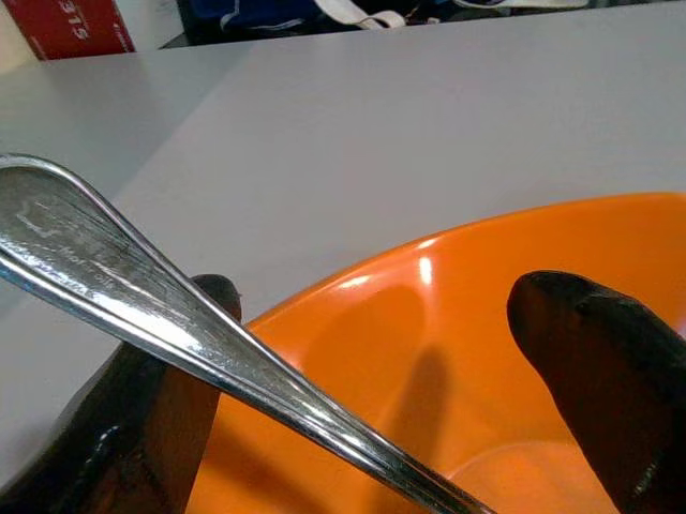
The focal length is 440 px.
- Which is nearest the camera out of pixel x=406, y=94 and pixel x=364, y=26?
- Pixel x=406, y=94
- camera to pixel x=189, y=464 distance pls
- 74 millimeters
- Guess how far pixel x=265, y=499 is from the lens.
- 90 millimeters
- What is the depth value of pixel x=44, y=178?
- 64 millimeters
